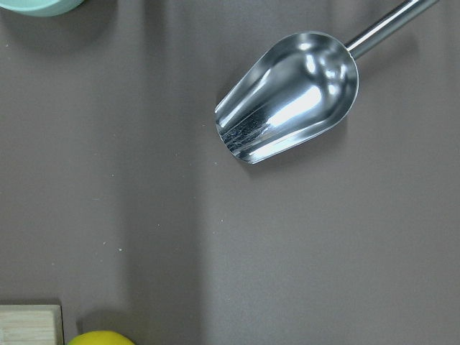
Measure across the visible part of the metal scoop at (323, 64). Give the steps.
Real size ≈ 8.3 cm
Endpoints: (293, 34), (355, 96)
Size in the image = √((355 - 293)² + (96 - 34)²) = 88 px
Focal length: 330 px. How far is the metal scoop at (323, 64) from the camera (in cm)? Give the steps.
Depth = focal length × real size / size in the image = 330 × 8.3 / 88 = 31.1 cm
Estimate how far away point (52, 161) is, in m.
0.374
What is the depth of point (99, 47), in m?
0.369
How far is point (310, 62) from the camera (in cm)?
33.0
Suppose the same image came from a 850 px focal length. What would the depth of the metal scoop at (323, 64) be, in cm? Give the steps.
Depth = focal length × real size / size in the image = 850 × 8.3 / 88 = 80.2 cm
